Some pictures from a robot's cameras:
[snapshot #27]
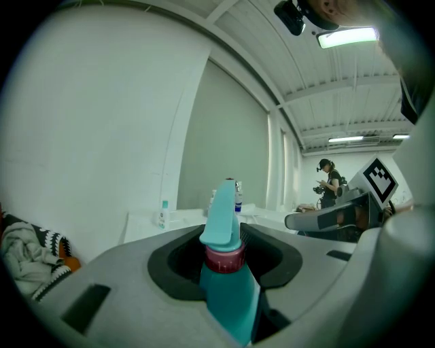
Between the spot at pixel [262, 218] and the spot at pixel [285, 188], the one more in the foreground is the spot at pixel [262, 218].
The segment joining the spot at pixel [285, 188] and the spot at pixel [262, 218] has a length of 2.10 m.
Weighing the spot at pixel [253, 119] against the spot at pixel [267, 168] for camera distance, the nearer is the spot at pixel [253, 119].
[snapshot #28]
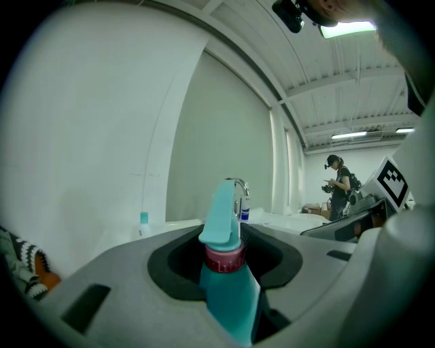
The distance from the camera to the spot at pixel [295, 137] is 2.61 m.
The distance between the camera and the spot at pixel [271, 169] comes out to 1.48 m.
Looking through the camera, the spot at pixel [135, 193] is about 0.33 m away.
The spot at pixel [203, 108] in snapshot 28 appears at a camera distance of 0.74 m.
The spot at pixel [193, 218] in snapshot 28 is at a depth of 0.66 m.
